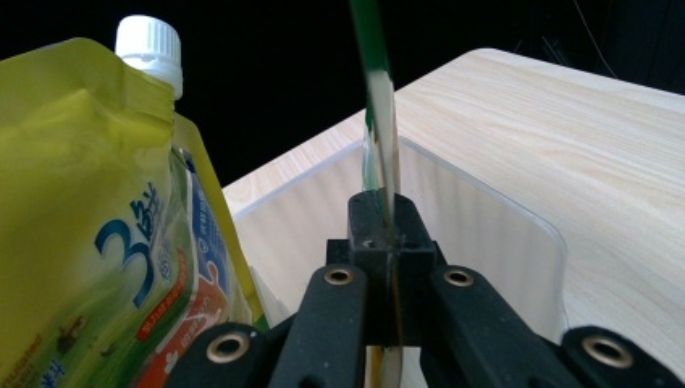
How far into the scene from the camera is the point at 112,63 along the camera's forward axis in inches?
3.97

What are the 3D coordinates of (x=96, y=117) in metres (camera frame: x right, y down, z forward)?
(-0.064, -0.020, 0.091)

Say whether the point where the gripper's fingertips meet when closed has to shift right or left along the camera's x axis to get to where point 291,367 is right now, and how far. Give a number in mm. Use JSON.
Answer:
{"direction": "left", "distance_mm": 16}

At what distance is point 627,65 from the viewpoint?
1042mm

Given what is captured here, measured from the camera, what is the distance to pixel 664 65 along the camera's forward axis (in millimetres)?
980

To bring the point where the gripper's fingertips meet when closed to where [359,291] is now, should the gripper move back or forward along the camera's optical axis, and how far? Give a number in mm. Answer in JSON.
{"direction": "back", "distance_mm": 45}

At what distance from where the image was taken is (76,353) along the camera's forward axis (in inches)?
3.13

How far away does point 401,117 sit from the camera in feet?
1.296

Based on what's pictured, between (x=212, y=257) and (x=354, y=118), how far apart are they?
0.309m

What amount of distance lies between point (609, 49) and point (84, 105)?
137.6 centimetres

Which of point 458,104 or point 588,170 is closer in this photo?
point 588,170

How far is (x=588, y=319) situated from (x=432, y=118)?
0.241 metres

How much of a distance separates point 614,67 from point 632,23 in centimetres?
12.8

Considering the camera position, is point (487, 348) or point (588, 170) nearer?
point (487, 348)

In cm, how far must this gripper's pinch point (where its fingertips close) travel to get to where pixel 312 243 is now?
12.6

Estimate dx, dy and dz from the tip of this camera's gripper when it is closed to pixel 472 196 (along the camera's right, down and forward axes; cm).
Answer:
(5.4, -0.8, 5.7)

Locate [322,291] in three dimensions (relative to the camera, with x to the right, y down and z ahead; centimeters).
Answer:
(-0.4, 1.8, 6.7)

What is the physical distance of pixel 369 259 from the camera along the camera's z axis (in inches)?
3.11

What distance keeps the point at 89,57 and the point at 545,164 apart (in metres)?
0.295

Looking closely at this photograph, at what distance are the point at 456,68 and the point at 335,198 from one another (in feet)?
0.994

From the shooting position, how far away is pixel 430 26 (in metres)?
0.998

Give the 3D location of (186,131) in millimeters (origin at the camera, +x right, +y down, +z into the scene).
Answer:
(-63, -26, 143)

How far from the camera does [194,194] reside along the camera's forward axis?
139mm

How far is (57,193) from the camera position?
7.7 cm

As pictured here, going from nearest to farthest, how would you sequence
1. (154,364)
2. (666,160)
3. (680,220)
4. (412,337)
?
1. (412,337)
2. (154,364)
3. (680,220)
4. (666,160)

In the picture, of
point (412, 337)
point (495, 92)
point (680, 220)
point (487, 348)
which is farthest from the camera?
point (495, 92)

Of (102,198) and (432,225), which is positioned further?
(432,225)
